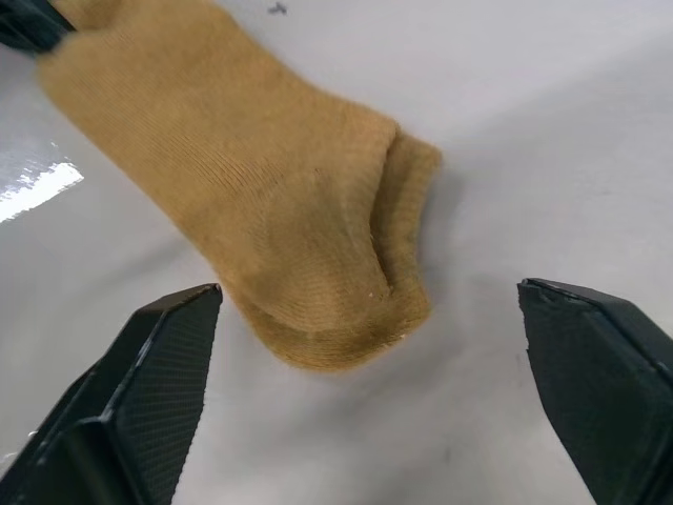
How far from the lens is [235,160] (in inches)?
5.24

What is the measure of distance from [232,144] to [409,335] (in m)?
0.085

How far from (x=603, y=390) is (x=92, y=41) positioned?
20.6 cm

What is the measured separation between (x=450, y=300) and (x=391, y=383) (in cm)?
3.3

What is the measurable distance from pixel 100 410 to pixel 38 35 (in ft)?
0.589

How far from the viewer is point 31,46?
0.560 ft

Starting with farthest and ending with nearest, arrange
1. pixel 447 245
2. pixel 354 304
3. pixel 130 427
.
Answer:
pixel 447 245, pixel 354 304, pixel 130 427

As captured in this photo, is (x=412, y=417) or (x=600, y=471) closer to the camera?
(x=600, y=471)

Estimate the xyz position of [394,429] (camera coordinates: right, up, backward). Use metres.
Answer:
(0.019, -0.053, -0.125)

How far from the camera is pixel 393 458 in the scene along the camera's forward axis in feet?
0.402

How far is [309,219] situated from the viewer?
0.119 m

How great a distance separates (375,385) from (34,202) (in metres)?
0.145

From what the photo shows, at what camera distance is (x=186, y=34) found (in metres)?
0.169

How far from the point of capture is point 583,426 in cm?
7.3

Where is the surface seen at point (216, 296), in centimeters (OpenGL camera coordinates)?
(-2.7, -1.0, -9.7)

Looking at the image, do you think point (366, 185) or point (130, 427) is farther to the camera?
point (366, 185)

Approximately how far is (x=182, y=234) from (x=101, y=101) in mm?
65

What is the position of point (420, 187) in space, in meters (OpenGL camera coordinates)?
(0.027, 0.020, -0.126)

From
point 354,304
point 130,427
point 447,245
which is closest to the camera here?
point 130,427

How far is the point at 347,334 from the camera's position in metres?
0.108

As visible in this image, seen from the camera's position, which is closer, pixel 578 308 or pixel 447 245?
pixel 578 308

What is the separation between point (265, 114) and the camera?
14.4cm

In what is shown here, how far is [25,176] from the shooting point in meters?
0.161
